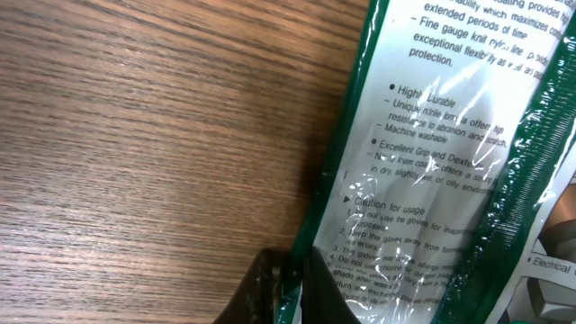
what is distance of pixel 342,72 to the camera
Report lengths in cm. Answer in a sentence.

The z-distance from the camera to pixel 342,72 is 8.7 cm.

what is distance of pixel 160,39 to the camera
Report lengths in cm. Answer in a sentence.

The z-distance from the camera to pixel 160,39 is 7.7 cm.

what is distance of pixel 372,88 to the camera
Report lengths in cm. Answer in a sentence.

The z-distance from the camera to pixel 372,88 is 8.6 cm.

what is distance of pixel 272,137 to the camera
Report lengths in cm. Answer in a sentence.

The z-distance from the camera to pixel 272,137 is 8.8 cm.

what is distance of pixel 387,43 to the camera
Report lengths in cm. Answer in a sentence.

The z-distance from the camera to pixel 387,43 is 8.3 cm.

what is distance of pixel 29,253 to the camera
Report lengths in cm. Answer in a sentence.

The z-distance from the camera to pixel 29,253 is 8.5 cm.

